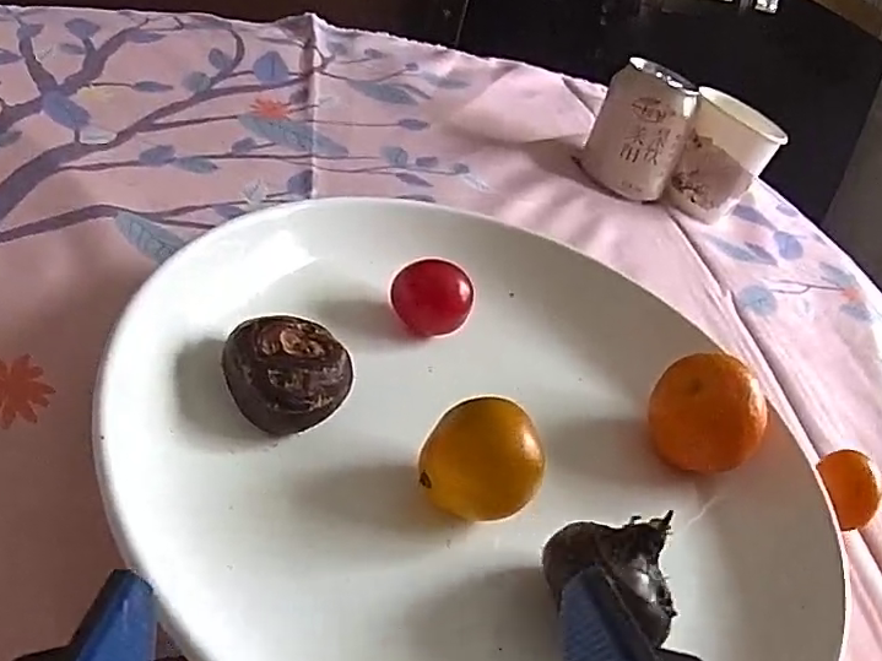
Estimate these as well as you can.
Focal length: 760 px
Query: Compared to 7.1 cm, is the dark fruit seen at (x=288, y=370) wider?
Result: no
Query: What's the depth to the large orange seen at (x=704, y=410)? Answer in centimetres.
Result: about 25.4 cm
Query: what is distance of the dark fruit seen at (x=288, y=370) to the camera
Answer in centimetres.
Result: about 23.2 cm
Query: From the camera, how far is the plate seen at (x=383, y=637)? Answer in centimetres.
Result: about 19.8 cm
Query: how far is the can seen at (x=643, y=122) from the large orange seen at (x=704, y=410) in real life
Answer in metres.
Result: about 0.281 m
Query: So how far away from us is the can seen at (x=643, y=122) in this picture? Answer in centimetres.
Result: about 45.4 cm
